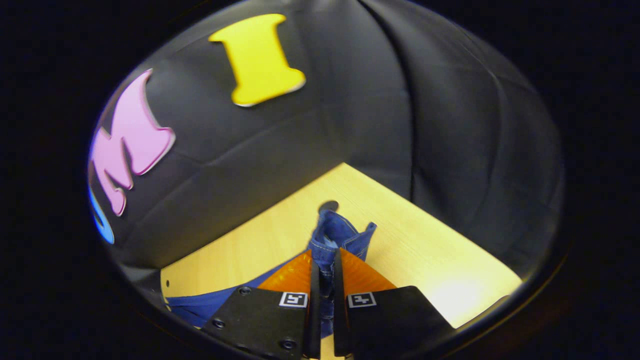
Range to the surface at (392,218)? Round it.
Approximately 31 cm.

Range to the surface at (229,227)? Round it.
Approximately 43 cm.

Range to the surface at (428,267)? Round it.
Approximately 19 cm.

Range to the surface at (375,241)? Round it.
Approximately 28 cm.

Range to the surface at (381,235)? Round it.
Approximately 29 cm.

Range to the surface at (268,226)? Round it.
Approximately 42 cm.

